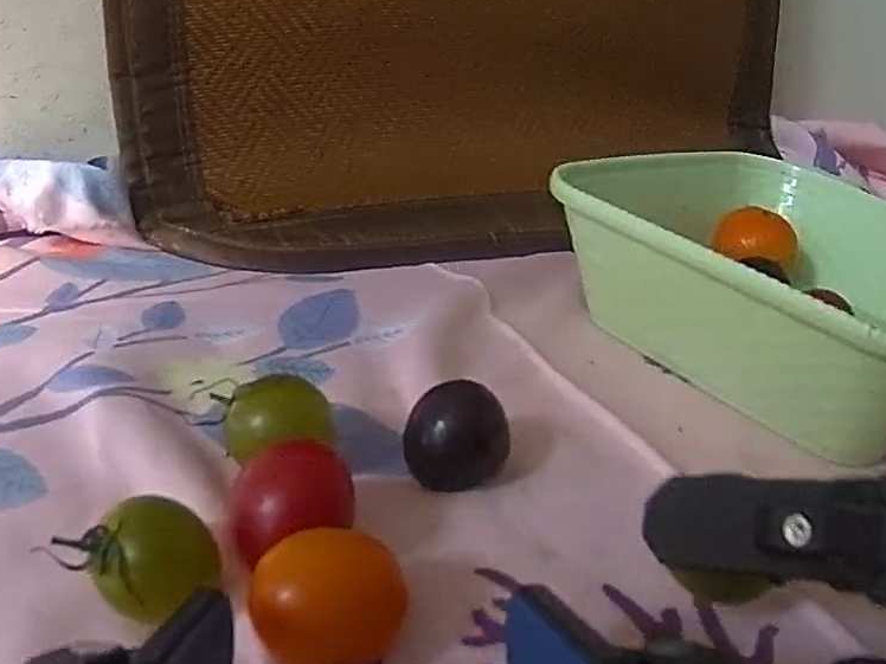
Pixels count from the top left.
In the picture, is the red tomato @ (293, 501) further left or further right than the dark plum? left
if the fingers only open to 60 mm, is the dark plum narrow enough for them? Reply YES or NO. YES
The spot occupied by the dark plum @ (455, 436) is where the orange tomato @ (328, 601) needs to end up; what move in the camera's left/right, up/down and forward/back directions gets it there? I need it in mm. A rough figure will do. right by 28 mm, up by 29 mm, forward by 54 mm
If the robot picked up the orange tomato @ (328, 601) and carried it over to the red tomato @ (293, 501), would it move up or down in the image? up
